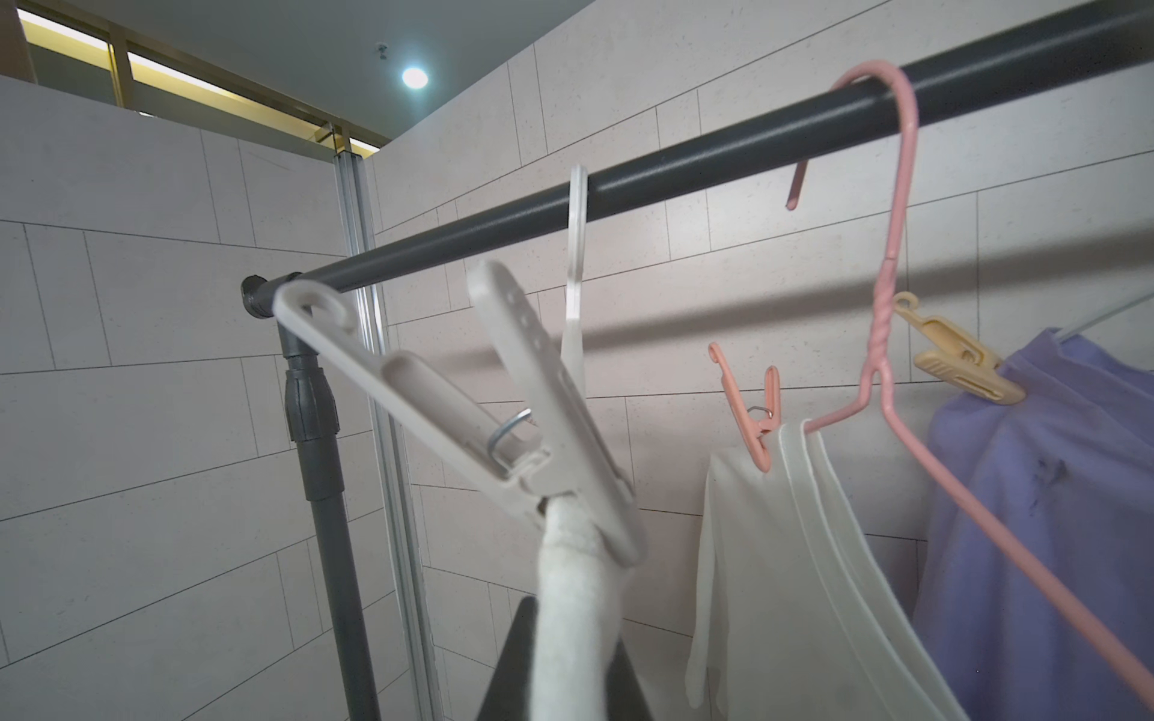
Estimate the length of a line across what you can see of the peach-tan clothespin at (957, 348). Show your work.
Actual size ~ 3.1 cm
Opposite edges: (938, 377), (969, 332)
Apparent size = sqrt((969 - 938)**2 + (377 - 332)**2) = 55 px
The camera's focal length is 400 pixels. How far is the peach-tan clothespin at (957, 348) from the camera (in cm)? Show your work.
Distance from the camera = focal length * actual size / apparent size = 400 * 3.1 / 55 = 22.5 cm
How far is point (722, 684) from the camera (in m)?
0.317
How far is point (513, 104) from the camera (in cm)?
44.2
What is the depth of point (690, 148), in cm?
15.6
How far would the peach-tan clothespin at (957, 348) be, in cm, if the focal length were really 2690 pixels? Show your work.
Distance from the camera = focal length * actual size / apparent size = 2690 * 3.1 / 55 = 151.6 cm
